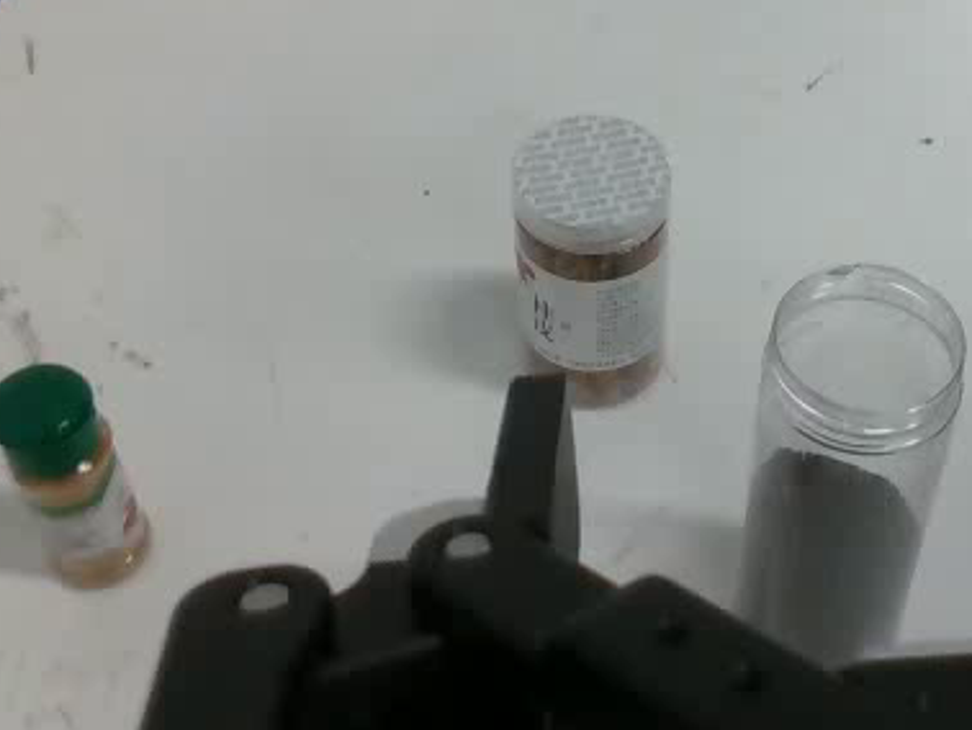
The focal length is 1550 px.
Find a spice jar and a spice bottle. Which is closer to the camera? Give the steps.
Spice jar: pixel (592, 173), depth: about 61.1 cm
Spice bottle: pixel (45, 417), depth: about 54.9 cm
Compare the depths: 54.9 < 61.1
Closer: spice bottle
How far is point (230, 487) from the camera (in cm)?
64.6
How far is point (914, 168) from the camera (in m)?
0.785
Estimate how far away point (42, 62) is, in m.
0.823
